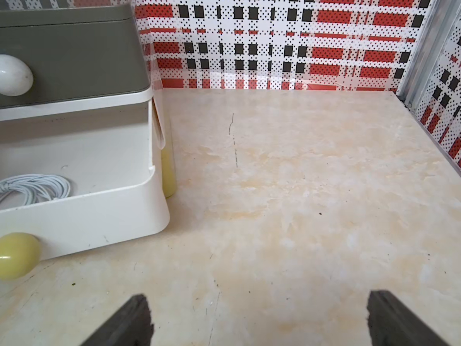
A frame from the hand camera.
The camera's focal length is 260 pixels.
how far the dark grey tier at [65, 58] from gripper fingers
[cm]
24.6 centimetres

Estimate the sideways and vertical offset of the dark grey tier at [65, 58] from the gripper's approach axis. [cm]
left 16.5 centimetres / up 6.5 centimetres

